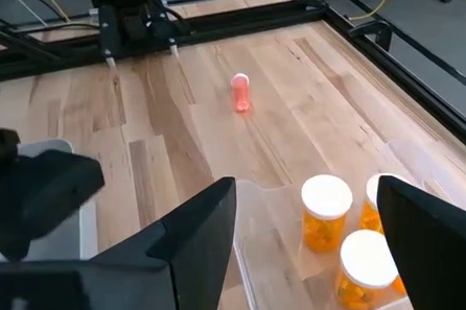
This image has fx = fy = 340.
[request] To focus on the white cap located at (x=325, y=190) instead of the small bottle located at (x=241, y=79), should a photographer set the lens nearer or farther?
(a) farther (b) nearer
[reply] b
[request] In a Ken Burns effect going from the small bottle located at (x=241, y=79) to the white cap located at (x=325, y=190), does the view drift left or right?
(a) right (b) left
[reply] a
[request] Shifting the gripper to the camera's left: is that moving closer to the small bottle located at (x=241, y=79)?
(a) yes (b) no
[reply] a
